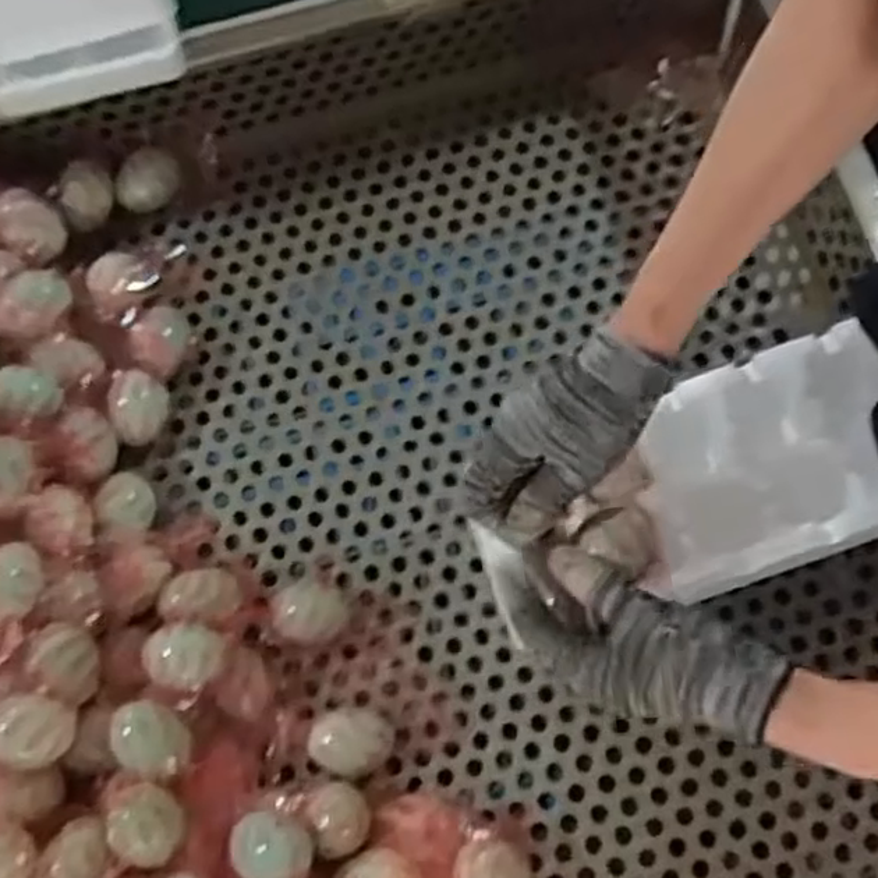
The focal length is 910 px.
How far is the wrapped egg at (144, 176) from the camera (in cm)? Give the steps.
Endpoints: (147, 146), (147, 213)
Physical size: about 5.7 cm
Apparent size = 213 - 146 = 67 px
Distance from the camera = focal length * physical size / apparent size = 910 * 5.7 / 67 = 77.4 cm
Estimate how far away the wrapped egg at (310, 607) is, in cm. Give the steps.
Endpoints: (269, 610), (350, 610)
Physical size: about 5.9 cm
Apparent size = 350 - 269 = 81 px
Distance from the camera = focal length * physical size / apparent size = 910 * 5.9 / 81 = 66.3 cm
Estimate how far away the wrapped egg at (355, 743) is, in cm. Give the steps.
Endpoints: (306, 743), (393, 743)
Physical size: about 6.2 cm
Apparent size = 393 - 306 = 87 px
Distance from the camera = focal length * physical size / apparent size = 910 * 6.2 / 87 = 64.9 cm
